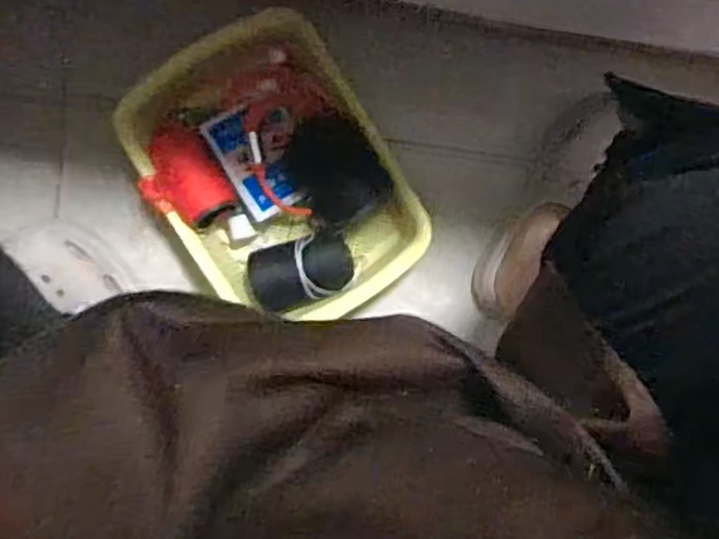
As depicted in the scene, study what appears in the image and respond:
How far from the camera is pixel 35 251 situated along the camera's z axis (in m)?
0.82

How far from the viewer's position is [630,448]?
0.41 metres

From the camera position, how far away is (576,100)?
720 millimetres

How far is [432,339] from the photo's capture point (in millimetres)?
456

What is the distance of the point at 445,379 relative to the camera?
456 mm

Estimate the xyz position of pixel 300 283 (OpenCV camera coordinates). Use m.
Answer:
(-0.058, 0.014, 0.757)

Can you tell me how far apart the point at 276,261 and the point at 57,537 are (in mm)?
401

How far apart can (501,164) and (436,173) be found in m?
0.07

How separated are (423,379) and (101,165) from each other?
52.5cm

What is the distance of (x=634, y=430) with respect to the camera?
40.9 centimetres

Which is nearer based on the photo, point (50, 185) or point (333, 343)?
point (333, 343)

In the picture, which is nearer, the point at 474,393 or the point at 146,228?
the point at 474,393

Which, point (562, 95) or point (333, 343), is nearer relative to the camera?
point (333, 343)

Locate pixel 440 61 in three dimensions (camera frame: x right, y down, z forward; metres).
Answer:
(0.082, -0.212, 0.757)

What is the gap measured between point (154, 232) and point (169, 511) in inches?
17.29

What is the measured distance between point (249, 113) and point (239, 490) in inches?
16.54

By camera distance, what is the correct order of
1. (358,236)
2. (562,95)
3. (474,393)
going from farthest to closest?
(358,236)
(562,95)
(474,393)

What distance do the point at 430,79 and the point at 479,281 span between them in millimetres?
217

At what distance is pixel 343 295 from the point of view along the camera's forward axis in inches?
29.87

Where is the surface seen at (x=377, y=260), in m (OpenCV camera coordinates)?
(0.020, -0.010, 0.802)

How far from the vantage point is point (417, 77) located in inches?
30.22

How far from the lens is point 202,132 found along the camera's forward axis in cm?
73.7

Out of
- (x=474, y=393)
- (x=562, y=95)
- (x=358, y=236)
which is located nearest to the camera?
(x=474, y=393)
